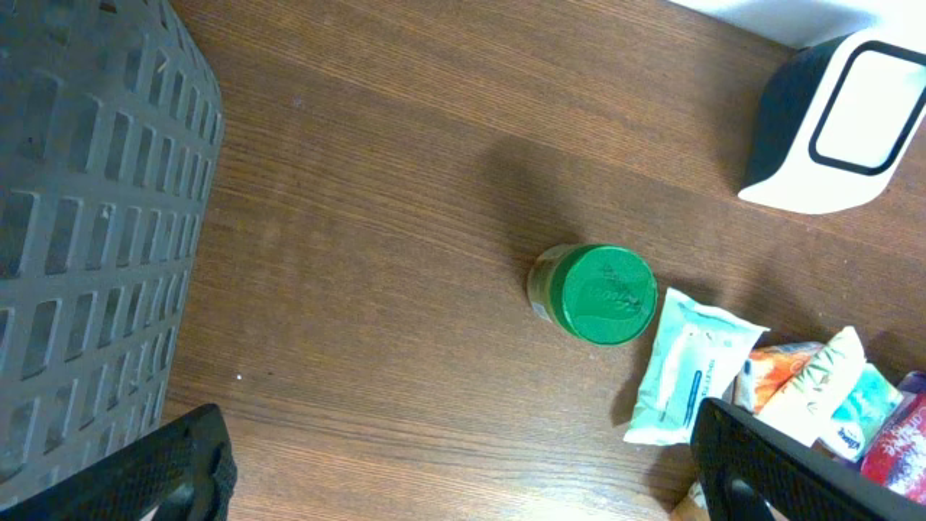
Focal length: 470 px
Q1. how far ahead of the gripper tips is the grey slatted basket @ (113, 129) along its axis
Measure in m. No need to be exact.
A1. It's 0.12 m.

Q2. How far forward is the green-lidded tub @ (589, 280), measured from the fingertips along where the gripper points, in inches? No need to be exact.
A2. 8 in forward.

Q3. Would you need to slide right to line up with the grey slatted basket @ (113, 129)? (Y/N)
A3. N

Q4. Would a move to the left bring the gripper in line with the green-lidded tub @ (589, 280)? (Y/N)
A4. N

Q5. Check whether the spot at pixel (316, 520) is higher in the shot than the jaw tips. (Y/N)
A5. N.

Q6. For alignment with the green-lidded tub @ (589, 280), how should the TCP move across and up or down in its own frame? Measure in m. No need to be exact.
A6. Move the gripper 0.08 m right and 0.07 m down.

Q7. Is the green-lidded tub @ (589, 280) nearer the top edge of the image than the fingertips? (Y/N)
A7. Y.

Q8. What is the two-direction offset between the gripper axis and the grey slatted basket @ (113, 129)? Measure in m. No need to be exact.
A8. Move 0.14 m left and 0.04 m up.

